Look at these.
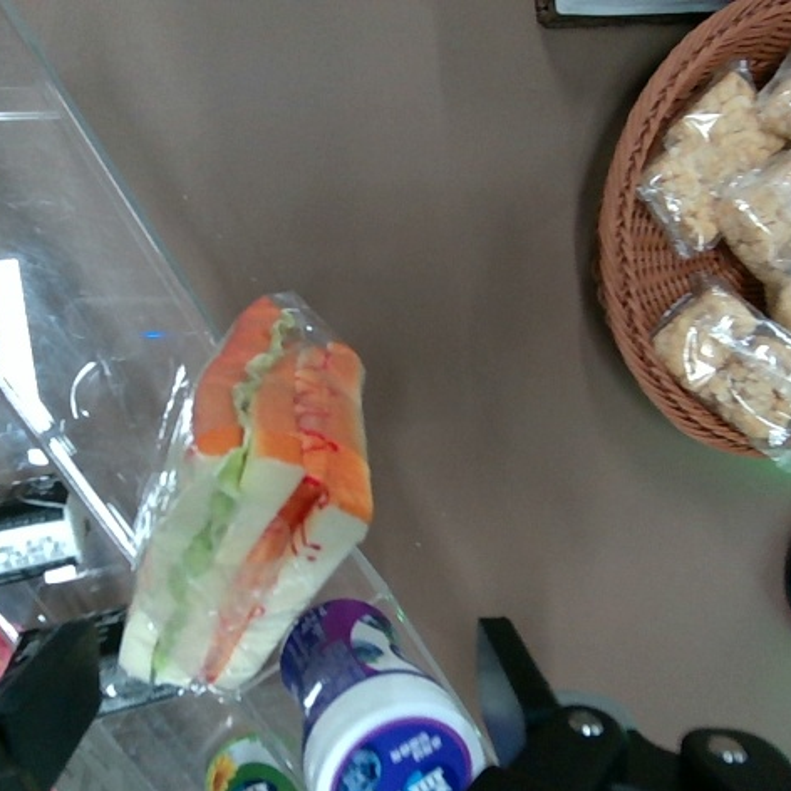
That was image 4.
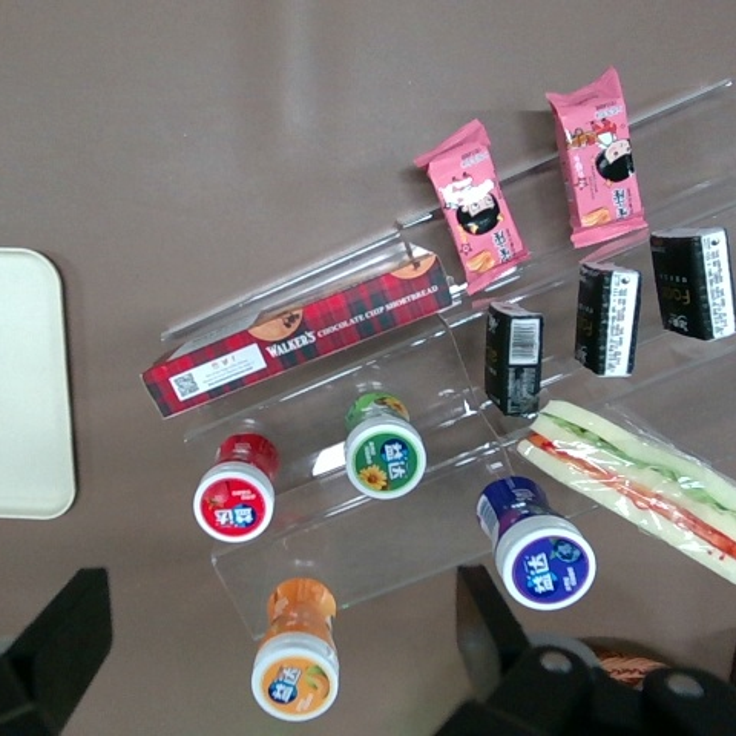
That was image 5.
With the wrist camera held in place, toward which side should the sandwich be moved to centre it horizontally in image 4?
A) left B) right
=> B) right
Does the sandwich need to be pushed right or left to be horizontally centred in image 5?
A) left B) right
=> A) left
